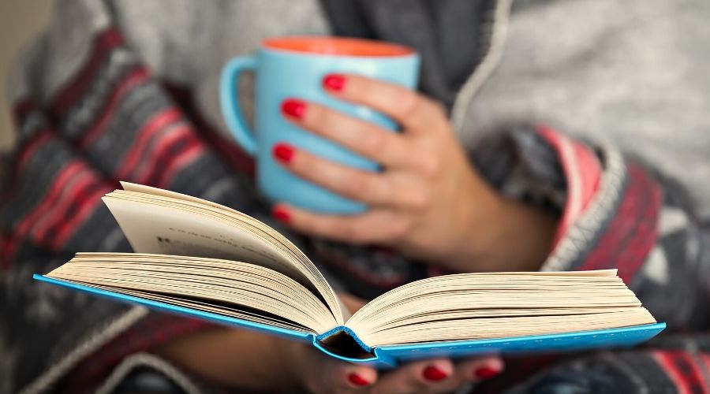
Quick one: is the blue mug located at (306, 83) under 4 centimetres wide? Answer: no
So how long's the mug rim? Round it. Tell me briefly. Answer: I'd guess 9 centimetres.
real length of the blue book cover located at (332, 329)? Round it. Tell me briefly. Answer: Roughly 25 centimetres at its longest.
